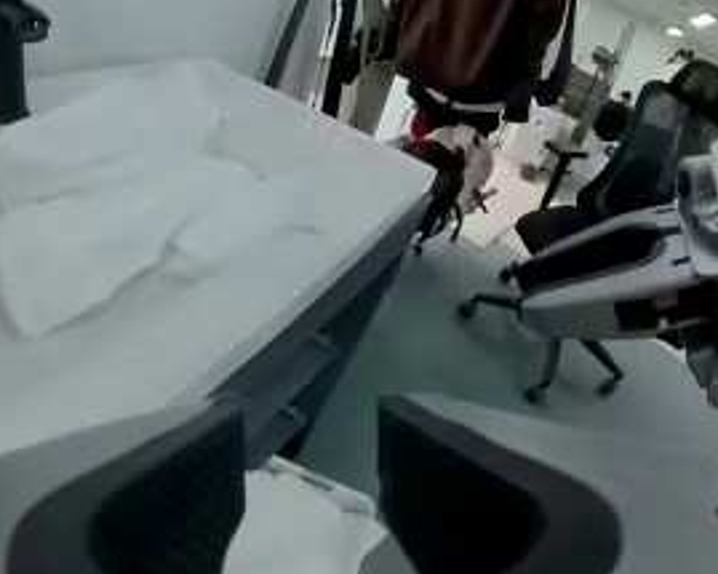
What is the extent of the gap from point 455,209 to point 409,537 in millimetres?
1664

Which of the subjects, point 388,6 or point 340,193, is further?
point 388,6

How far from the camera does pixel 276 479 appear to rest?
824 millimetres

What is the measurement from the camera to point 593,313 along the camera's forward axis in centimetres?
20.6

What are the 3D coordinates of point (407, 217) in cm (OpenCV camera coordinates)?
(5.4, -7.6, 44.4)

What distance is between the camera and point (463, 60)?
3.705ft

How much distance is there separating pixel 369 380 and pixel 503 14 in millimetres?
1161

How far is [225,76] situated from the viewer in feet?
1.689

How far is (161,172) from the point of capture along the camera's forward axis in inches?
13.45

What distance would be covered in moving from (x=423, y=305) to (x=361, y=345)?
34.2cm

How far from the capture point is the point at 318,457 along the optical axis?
103.0 centimetres

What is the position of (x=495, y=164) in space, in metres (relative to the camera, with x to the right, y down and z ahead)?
(1.018, -0.871, 2.822)

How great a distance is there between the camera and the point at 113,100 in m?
0.331

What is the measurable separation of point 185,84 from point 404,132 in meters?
1.802

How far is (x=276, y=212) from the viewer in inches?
13.25

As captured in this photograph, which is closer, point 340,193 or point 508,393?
point 340,193

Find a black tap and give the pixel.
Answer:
[9, 25]

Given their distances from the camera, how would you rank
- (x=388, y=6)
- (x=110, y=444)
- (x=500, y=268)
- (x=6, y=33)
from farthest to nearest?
(x=500, y=268) → (x=388, y=6) → (x=6, y=33) → (x=110, y=444)
